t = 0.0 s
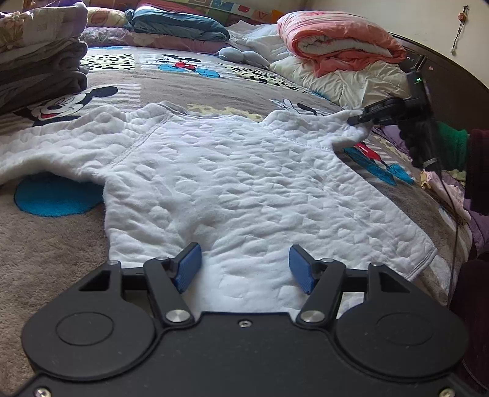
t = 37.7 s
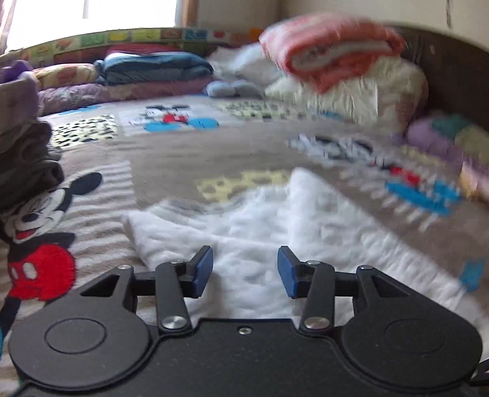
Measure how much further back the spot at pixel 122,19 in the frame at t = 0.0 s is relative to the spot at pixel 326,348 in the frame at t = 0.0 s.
Approx. 0.744 m.
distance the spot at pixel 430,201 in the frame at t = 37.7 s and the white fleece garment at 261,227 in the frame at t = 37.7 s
Approx. 0.326 m.
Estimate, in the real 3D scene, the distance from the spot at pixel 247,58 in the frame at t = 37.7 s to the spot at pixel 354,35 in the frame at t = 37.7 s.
Approx. 0.641 m.
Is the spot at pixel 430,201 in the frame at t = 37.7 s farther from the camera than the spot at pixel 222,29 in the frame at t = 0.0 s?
Nope.
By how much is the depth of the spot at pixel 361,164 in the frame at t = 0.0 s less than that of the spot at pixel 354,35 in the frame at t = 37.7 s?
0.351 m.
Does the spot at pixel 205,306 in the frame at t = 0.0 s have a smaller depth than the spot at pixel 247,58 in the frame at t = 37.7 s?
Yep.
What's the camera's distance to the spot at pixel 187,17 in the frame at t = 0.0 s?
Approx. 0.946 m.
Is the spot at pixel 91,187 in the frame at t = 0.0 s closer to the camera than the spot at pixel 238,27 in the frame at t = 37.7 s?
Yep.
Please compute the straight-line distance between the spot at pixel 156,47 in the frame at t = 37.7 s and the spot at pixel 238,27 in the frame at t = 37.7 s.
Approx. 0.660 m.
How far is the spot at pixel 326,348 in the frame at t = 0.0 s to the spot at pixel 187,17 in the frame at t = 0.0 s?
Approx. 1.417 m.
